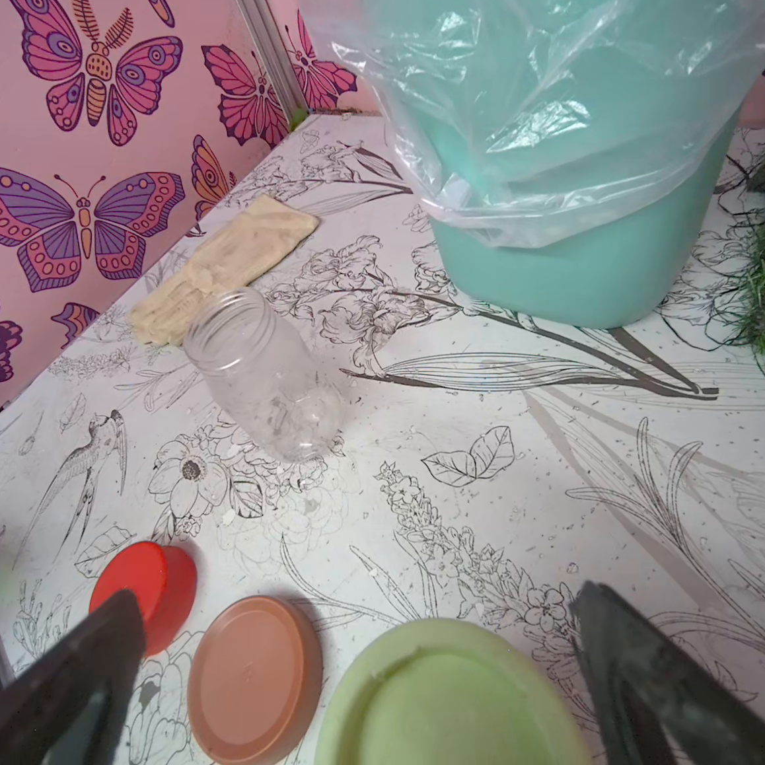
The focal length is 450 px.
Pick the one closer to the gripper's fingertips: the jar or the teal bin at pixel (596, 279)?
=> the jar
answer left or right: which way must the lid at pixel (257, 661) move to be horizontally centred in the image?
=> right
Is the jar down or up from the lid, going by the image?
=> up
